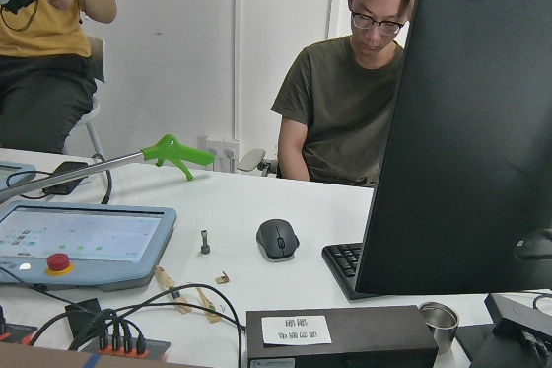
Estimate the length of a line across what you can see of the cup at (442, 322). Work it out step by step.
Physical span ≈ 6.0 cm
Edges: (434, 302), (451, 343)
Span in pixels = √((451 - 434)² + (343 - 302)²) = 44 px
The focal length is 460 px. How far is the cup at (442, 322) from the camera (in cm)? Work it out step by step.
Distance = focal length · physical span / span in pixels = 460 · 6.0 / 44 = 62.7 cm
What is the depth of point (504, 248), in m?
0.501
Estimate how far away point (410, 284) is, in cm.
51.2
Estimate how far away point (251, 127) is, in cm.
230.1
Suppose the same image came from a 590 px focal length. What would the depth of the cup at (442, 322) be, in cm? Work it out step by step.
Distance = focal length · physical span / span in pixels = 590 · 6.0 / 44 = 80.5 cm
